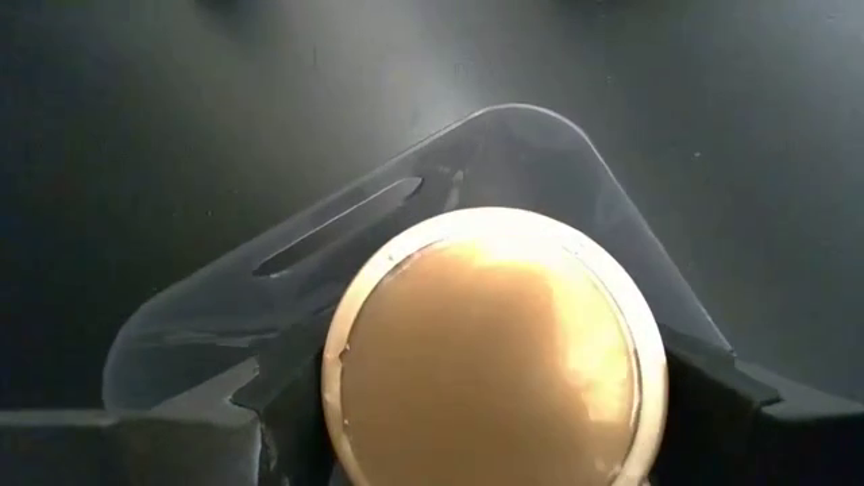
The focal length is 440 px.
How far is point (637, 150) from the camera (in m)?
0.204
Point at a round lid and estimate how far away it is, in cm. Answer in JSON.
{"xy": [493, 384], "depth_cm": 7.2}
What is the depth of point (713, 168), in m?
0.202
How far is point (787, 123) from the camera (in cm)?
20.5
